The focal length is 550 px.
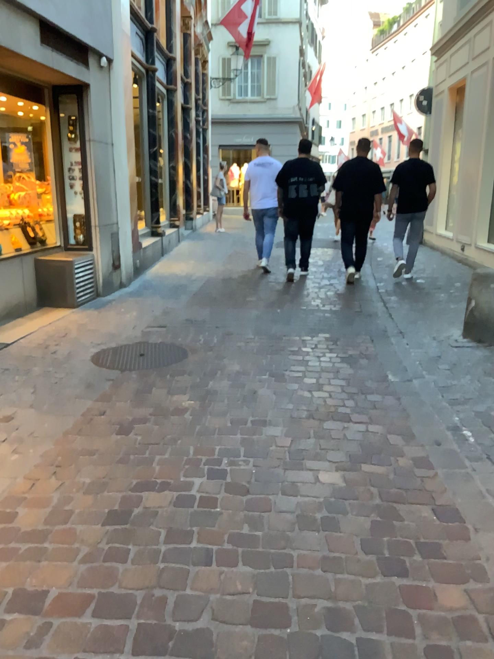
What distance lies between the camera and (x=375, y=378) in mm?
3570

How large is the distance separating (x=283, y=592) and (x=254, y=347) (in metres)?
2.60

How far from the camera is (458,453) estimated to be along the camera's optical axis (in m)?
2.63

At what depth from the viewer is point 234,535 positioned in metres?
1.98

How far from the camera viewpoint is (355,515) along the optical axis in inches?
83.4

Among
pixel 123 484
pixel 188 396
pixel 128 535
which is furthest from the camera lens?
pixel 188 396

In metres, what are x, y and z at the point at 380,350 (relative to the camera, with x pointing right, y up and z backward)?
(1.03, -0.21, -4.20)

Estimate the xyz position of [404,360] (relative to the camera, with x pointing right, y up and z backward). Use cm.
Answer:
(113, -27, -395)

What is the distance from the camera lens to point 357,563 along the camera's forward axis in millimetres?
1846

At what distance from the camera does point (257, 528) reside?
6.63ft

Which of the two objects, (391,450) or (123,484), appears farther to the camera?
(391,450)

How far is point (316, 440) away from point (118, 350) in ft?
6.57

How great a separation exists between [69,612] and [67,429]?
1.33 meters

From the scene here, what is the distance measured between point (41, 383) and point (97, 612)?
2108 millimetres

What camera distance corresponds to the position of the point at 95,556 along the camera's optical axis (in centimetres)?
186

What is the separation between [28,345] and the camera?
4.32 m

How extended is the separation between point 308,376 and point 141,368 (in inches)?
44.6

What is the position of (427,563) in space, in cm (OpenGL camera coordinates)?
(61, -82, -187)

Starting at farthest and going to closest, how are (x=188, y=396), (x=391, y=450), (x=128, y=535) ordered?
(x=188, y=396) → (x=391, y=450) → (x=128, y=535)

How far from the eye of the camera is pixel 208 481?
2332mm

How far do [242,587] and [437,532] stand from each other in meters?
0.78

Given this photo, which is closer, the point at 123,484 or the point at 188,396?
the point at 123,484
